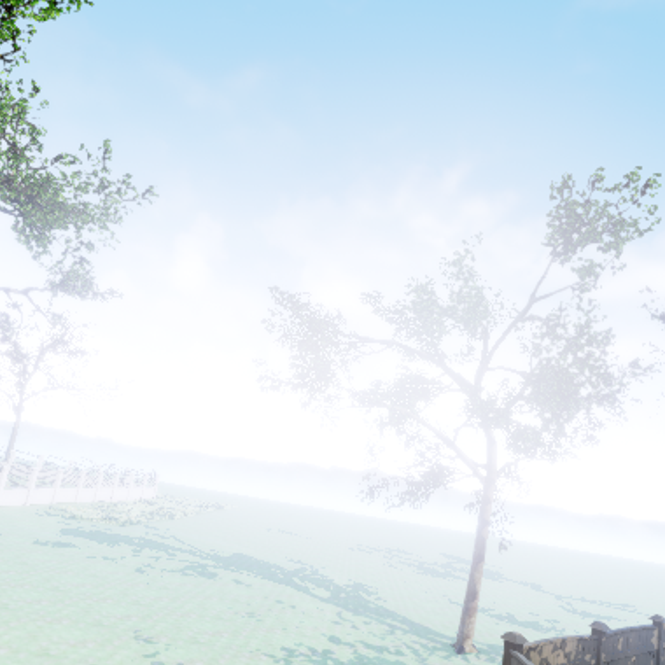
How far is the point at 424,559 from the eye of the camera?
4157 centimetres

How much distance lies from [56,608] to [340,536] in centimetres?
3673

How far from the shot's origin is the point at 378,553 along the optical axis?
40.4 meters

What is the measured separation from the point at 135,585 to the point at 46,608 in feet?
14.0

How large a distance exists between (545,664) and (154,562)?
59.8 ft

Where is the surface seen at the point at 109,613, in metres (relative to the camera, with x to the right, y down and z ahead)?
(-6.11, 7.80, 15.04)

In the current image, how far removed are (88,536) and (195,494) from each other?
4952 centimetres

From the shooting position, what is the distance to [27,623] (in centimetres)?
1322

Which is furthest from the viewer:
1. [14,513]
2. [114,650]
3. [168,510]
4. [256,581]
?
[168,510]

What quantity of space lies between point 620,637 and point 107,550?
20.7 metres

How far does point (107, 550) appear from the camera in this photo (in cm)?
2412

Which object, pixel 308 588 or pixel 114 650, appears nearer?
pixel 114 650

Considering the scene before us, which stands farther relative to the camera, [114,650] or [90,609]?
[90,609]

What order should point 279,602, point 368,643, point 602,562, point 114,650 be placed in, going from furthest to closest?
point 602,562
point 279,602
point 368,643
point 114,650

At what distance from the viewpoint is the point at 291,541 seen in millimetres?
39534

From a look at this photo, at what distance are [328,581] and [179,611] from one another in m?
10.6

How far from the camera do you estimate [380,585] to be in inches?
1068

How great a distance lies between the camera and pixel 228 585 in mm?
20868

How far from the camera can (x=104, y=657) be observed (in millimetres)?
11829

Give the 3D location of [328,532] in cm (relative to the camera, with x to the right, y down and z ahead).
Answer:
(-32, 1869, 5034)

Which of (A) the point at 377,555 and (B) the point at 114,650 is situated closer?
(B) the point at 114,650

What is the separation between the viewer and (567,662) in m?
9.61

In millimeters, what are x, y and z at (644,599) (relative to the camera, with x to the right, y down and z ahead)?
(22156, 19036, 37732)
